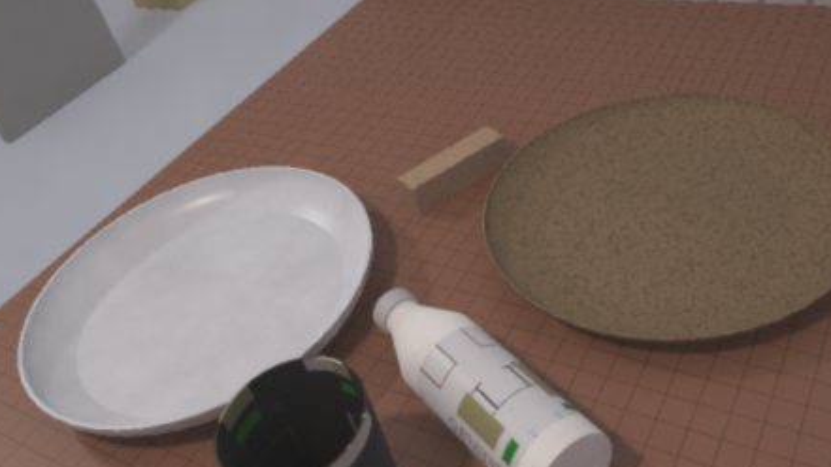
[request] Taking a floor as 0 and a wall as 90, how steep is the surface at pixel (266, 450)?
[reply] Approximately 88°.
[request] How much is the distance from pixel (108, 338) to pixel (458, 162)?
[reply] Approximately 11.7 inches.
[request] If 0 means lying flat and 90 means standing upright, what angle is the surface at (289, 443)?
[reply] Approximately 88°.
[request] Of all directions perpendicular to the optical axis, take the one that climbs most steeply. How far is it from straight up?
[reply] Approximately 39°.
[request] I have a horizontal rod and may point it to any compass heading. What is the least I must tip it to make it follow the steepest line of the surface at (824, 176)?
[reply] Approximately 20°.
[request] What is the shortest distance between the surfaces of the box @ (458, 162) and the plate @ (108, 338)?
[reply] Approximately 1.5 inches.
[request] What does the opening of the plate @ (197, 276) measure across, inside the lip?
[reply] Approximately 10.2 inches.
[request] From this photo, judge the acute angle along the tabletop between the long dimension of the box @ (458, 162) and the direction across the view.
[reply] Approximately 33°.
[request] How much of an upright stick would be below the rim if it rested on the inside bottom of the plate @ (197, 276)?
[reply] Approximately 1.1 inches.
